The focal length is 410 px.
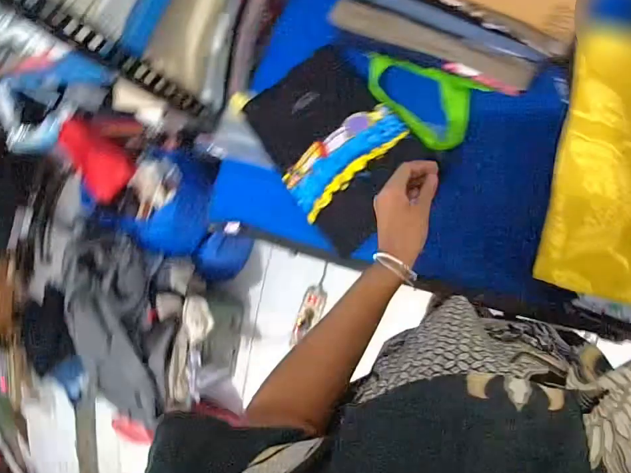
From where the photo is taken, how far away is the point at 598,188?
0.309m

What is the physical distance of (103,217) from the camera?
1.384 m

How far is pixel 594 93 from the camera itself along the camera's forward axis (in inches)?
12.25

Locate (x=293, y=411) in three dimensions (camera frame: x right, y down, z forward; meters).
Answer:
(-0.027, 0.163, 0.363)

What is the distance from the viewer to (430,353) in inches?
11.55

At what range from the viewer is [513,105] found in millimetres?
491

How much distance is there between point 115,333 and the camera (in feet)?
3.697

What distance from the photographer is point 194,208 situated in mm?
1282

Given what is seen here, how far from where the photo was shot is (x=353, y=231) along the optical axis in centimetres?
60.1

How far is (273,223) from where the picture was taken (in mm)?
669

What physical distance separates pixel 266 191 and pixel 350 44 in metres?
0.280

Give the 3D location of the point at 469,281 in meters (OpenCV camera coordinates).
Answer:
(0.213, 0.064, 0.541)

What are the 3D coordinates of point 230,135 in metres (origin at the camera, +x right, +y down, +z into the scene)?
(-0.156, -0.173, 0.703)
